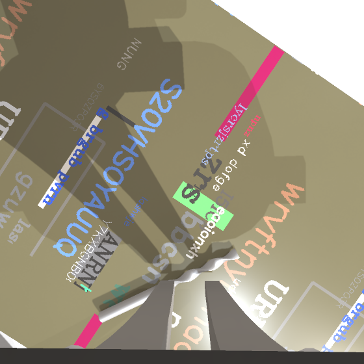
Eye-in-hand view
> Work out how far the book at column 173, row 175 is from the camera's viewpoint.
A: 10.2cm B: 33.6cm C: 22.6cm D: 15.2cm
A: 10.2cm
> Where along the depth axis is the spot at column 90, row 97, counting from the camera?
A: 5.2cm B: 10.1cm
B: 10.1cm
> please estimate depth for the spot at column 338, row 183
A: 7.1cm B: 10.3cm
B: 10.3cm
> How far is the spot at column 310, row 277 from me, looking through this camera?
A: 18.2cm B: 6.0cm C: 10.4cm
C: 10.4cm
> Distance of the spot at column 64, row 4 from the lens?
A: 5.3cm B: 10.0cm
B: 10.0cm
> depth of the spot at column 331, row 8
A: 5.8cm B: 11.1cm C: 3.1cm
B: 11.1cm
